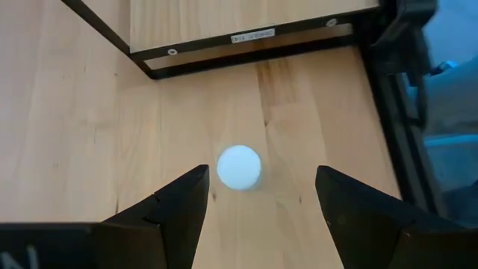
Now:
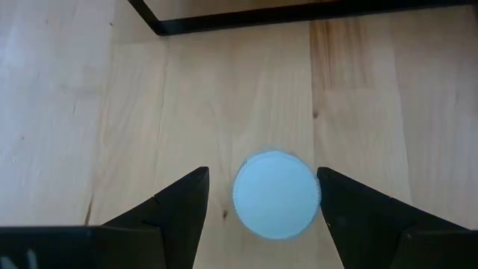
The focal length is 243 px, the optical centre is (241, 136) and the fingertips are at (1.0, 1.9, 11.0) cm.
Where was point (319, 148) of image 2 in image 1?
[271, 145]
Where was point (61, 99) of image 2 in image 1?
[82, 131]
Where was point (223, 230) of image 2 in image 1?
[215, 210]
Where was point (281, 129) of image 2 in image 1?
[245, 135]
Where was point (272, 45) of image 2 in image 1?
[233, 80]
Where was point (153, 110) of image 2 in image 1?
[155, 132]
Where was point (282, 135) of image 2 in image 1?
[245, 138]
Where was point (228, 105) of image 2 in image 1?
[207, 122]
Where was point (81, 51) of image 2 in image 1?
[94, 96]
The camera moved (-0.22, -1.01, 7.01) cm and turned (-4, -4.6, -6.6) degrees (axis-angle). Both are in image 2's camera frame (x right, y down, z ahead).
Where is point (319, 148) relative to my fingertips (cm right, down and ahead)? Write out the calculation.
Match in image 1: (271, 145)
Lens distortion: small
Without the rotation = (271, 145) rotated by (4, 4.6, 6.6) degrees = (291, 133)
Shift in x = 291 - 319 = -28 px
Pixels from centre = 291 - 241 = 50 px
Depth = (focal length * move right - pixels from centre * move ahead) / shift = (243 * (-0.22) - 50 * 7.01) / (-28) = (-53.46 - 350.5) / (-28) = -403.96 / (-28) = 14.4 cm
Right of the camera = (x - centre x) * depth / focal length = (319 - 241) * 14.4 / 243 = 4.6 cm
Down from the camera = (y - centre y) * depth / focal length = (148 - 136) * 14.4 / 243 = 0.7 cm
Offset = (right, down, depth) - fingertips = (4.6, 0.7, 14.4) - (1.0, 1.9, 11.0) = (3.6, -1.2, 3.4) cm
Is that point where the fingertips would close? no
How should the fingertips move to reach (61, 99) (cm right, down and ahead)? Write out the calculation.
Match in image 1: (82, 131)
Lens distortion: small
Without the rotation = (82, 131) rotated by (4, 4.6, 6.6) degrees = (110, 98)
Shift in x = 110 - 61 = 49 px
Pixels from centre = 110 - 241 = -131 px
Depth = (focal length * move right - pixels from centre * move ahead) / shift = (243 * (-0.22) - (-131) * 7.01) / 49 = (-53.46 - (-918.31)) / 49 = 864.85 / 49 = 17.7 cm
Right of the camera ~ -13.3 cm
Down from the camera ~ -2.8 cm
Offset = (right, down, depth) - fingertips = (-13.3, -2.8, 17.7) - (1.0, 1.9, 11.0) = (-14.3, -4.7, 6.7) cm
Is that point where the fingertips would close? no
